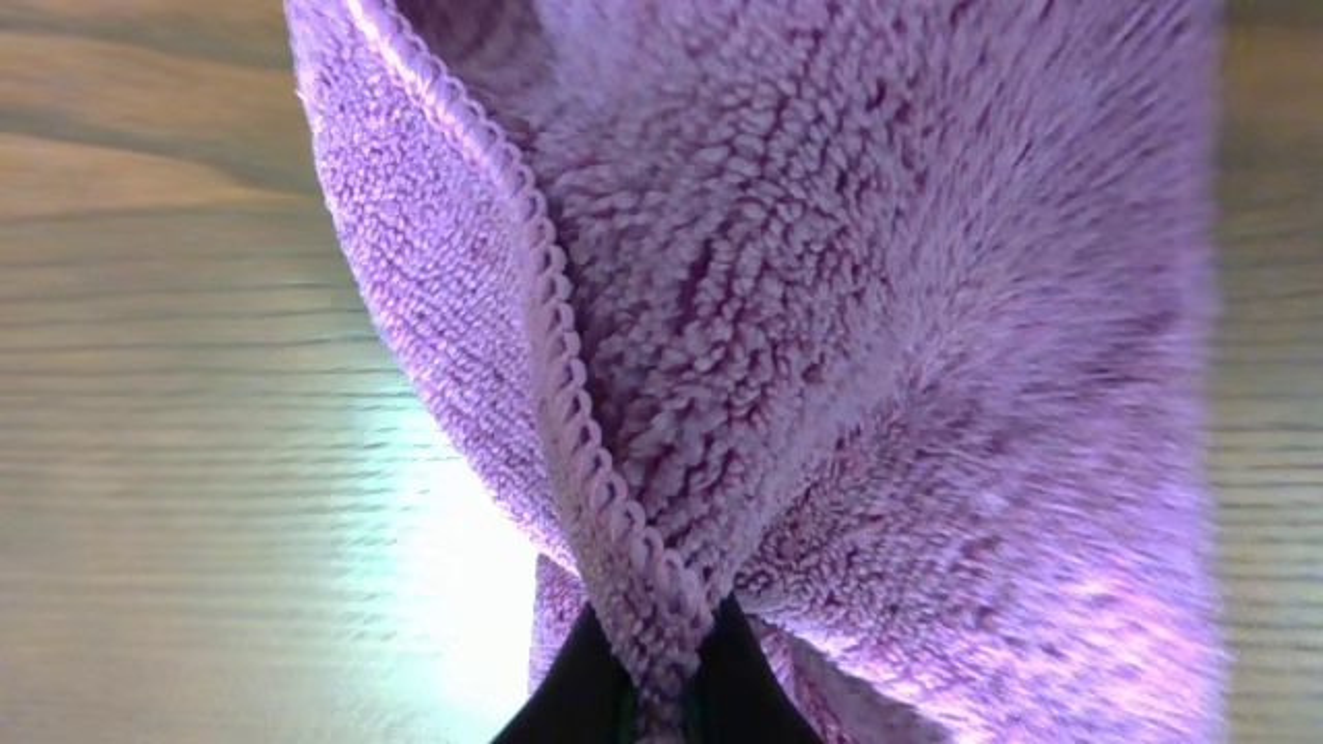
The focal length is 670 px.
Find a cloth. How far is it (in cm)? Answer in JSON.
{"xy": [829, 311], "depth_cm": 10.7}
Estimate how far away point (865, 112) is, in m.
0.105
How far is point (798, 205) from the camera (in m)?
0.105
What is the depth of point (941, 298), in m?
0.112
